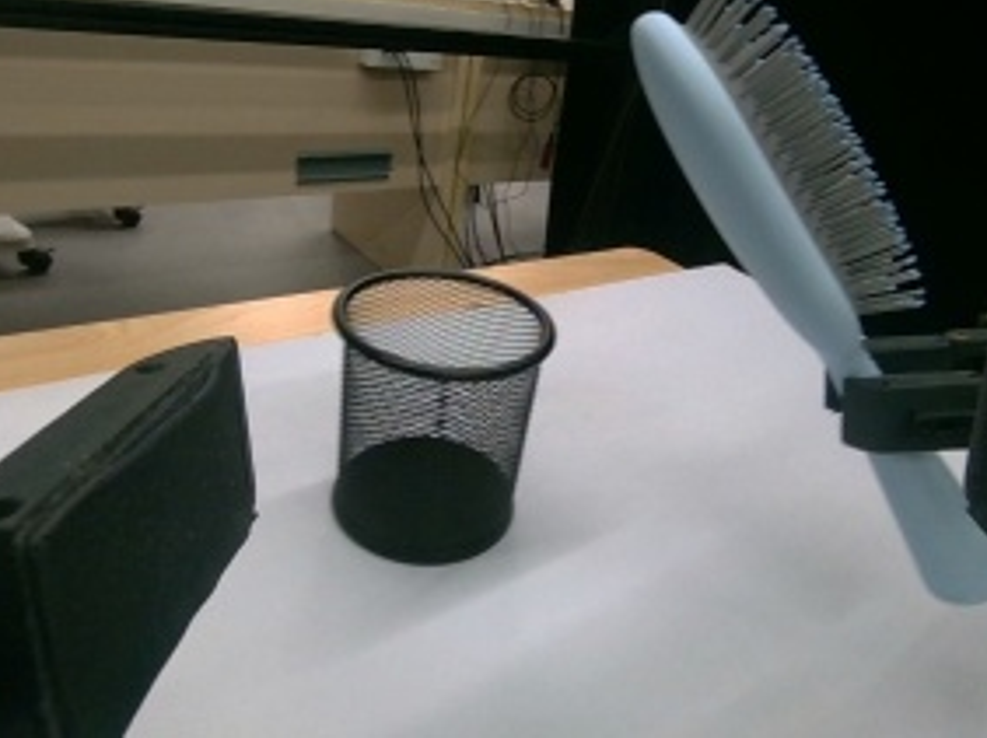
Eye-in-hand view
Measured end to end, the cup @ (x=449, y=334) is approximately 12.4 cm.
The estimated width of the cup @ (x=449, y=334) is 7.2 cm.
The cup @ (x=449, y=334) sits 34.3 cm from the camera.
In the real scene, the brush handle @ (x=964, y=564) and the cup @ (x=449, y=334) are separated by 21.6 cm, point to point.
